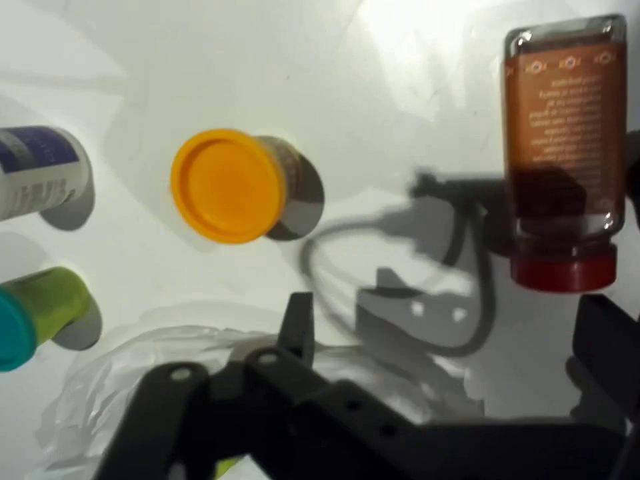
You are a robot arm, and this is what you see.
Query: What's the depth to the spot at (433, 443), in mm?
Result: 78 mm.
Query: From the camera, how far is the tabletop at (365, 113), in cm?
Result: Somewhere near 24.0 cm.
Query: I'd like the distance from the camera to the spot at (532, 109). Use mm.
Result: Roughly 180 mm from the viewpoint.
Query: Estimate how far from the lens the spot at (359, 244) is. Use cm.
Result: Roughly 26.0 cm from the viewpoint.
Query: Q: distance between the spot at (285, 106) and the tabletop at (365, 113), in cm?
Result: It comes to 4.2 cm.
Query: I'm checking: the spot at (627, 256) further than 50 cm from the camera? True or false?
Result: false
